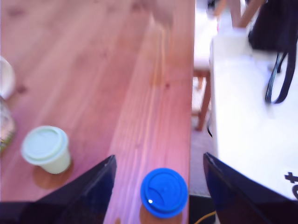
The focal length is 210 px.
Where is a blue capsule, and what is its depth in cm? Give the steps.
Location: (163, 192)
Endpoints: (141, 193), (187, 193)
Span in the image = 187 − 141 = 46 px
Real span ≈ 3.6 cm
Depth = focal length × real span / span in the image = 210 × 3.6 / 46 = 16.4 cm
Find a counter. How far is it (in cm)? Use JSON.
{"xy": [116, 70], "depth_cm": 30.5}
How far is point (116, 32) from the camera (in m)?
0.365
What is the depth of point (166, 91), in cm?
28.1
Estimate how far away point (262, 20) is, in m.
0.292
